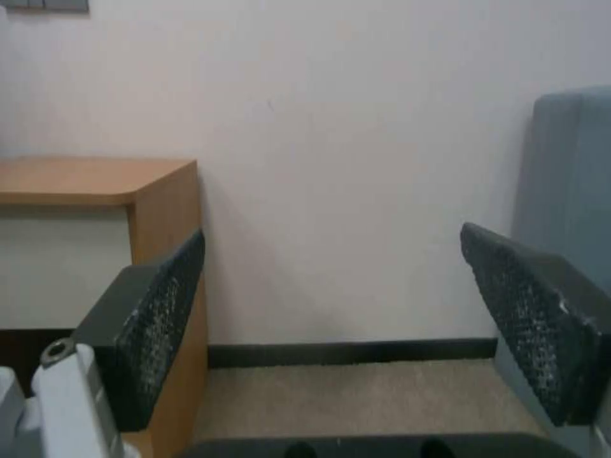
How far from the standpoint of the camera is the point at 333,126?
30.26 inches

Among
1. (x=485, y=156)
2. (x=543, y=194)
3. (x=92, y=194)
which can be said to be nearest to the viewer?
(x=92, y=194)

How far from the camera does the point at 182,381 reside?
2.125ft

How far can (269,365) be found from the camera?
0.880 m

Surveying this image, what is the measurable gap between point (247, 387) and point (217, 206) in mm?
364

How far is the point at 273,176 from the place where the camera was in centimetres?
78.8

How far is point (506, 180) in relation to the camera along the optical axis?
840mm

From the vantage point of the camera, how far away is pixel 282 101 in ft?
2.442

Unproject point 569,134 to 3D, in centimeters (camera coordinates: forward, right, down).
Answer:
(63.6, 54.8, -14.5)

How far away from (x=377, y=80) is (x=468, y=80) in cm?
23.0

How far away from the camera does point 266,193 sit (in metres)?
0.798

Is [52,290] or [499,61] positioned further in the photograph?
[499,61]

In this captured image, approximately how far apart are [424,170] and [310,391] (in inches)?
20.93

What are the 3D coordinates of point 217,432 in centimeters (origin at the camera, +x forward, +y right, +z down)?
(69.3, -19.9, 34.8)

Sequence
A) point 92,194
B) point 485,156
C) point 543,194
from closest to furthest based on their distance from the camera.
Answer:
point 92,194 → point 543,194 → point 485,156

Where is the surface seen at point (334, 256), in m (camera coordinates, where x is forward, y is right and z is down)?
(0.857, 0.078, 0.061)

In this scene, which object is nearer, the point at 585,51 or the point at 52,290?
the point at 52,290

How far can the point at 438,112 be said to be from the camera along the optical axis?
778mm

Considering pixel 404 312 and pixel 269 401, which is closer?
pixel 269 401

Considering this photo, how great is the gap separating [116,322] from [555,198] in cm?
84.5

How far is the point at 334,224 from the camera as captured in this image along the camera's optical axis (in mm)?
835

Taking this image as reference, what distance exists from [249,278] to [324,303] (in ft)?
0.729

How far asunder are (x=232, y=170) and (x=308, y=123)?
20.8 cm
